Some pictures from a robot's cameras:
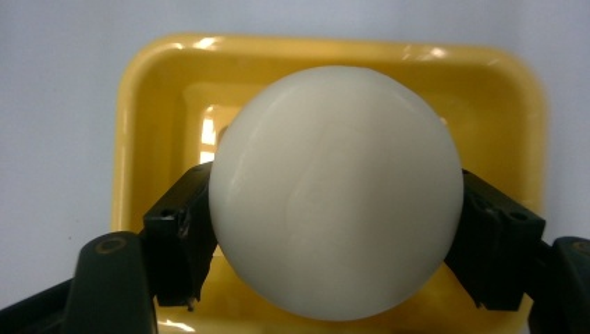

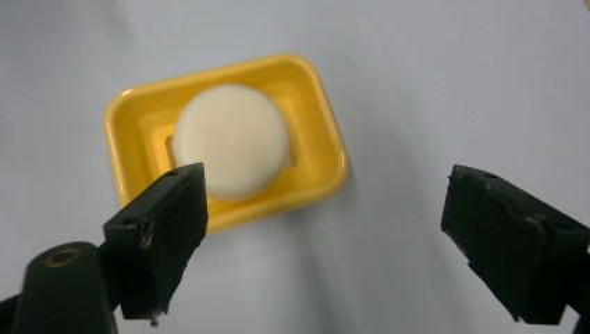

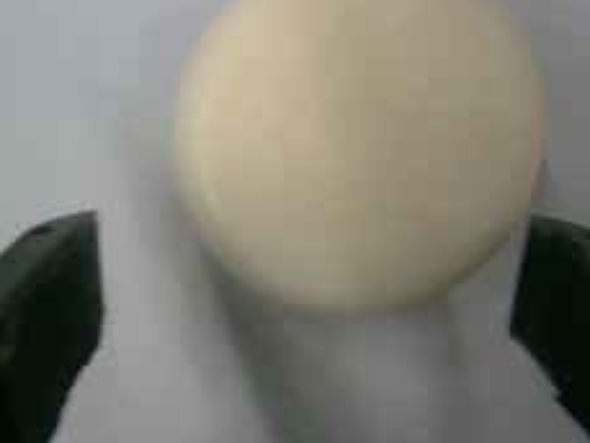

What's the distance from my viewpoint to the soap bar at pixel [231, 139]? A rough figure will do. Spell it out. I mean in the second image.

sixteen centimetres

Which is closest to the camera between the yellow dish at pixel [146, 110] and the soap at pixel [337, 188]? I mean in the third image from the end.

the soap

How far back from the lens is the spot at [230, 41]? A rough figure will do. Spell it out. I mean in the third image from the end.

nine centimetres

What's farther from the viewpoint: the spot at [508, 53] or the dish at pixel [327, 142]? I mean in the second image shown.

the spot at [508, 53]

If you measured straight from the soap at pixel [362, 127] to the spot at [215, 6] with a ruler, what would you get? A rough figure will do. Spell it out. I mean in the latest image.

six centimetres

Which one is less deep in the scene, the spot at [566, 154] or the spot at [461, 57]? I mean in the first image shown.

the spot at [461, 57]

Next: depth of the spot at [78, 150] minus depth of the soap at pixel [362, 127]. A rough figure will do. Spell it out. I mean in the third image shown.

three centimetres

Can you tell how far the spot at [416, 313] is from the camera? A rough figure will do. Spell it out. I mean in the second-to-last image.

twenty centimetres

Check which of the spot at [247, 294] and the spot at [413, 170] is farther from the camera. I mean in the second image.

the spot at [413, 170]

